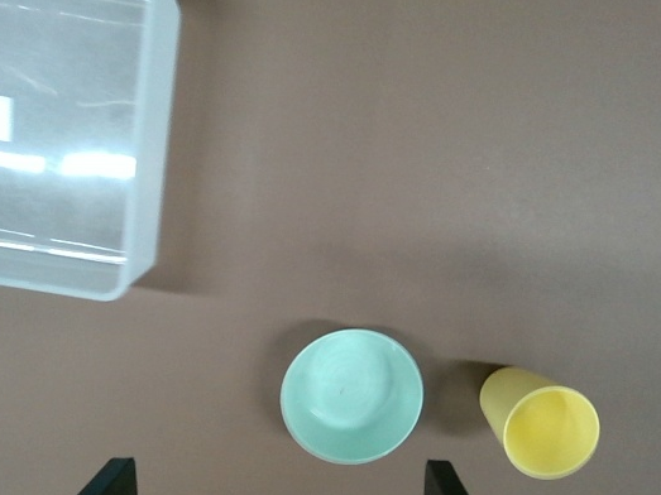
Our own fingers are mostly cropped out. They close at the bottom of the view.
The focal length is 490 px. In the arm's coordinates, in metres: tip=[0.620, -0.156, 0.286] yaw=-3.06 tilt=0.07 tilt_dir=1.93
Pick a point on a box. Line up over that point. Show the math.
Box: pixel (43, 184)
Where the gripper would land: (293, 323)
Gap right in the picture ≈ -0.211 m
Gap up in the picture ≈ 0.128 m
Picture right, in the arm's axes = (cos(yaw), sin(yaw)) = (cos(-3.06), sin(-3.06)) = (-0.997, -0.082)
Picture up, in the arm's axes = (-sin(yaw), cos(yaw)) = (0.082, -0.997)
Move = gap right × picture right + gap up × picture up = -0.211 × (-0.997, -0.082) + 0.128 × (0.082, -0.997) = (0.221, -0.110) m
Target = tip + move = (0.620, -0.156) + (0.221, -0.110) = (0.841, -0.266) m
Length of the move = √(0.221² + (-0.110)²) = 0.247 m
Lined up before moving (within 0.02 m)? 0.247 ≥ 0.02, so no
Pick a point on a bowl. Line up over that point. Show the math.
Bowl: pixel (351, 394)
Where the gripper would land: (293, 323)
Gap right in the picture ≈ 0.052 m
Gap up in the picture ≈ -0.068 m
Picture right, in the arm's axes = (cos(yaw), sin(yaw)) = (cos(-3.06), sin(-3.06)) = (-0.997, -0.082)
Picture up, in the arm's axes = (-sin(yaw), cos(yaw)) = (0.082, -0.997)
Move = gap right × picture right + gap up × picture up = 0.052 × (-0.997, -0.082) + (-0.068) × (0.082, -0.997) = (-0.057, 0.064) m
Target = tip + move = (0.620, -0.156) + (-0.057, 0.064) = (0.563, -0.092) m
Length of the move = √((-0.057)² + 0.064²) = 0.086 m
Lined up before moving (within 0.02 m)? 0.086 ≥ 0.02, so no
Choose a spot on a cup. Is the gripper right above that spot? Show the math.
Cup: pixel (541, 428)
Where the gripper would land: (293, 323)
Gap right in the picture ≈ 0.209 m
Gap up in the picture ≈ -0.087 m
Picture right, in the arm's axes = (cos(yaw), sin(yaw)) = (cos(-3.06), sin(-3.06)) = (-0.997, -0.082)
Picture up, in the arm's axes = (-sin(yaw), cos(yaw)) = (0.082, -0.997)
Move = gap right × picture right + gap up × picture up = 0.209 × (-0.997, -0.082) + (-0.087) × (0.082, -0.997) = (-0.216, 0.070) m
Target = tip + move = (0.620, -0.156) + (-0.216, 0.070) = (0.404, -0.086) m
Length of the move = √((-0.216)² + 0.070²) = 0.227 m
Lined up (within 0.02 m)? 0.227 ≥ 0.02, so no
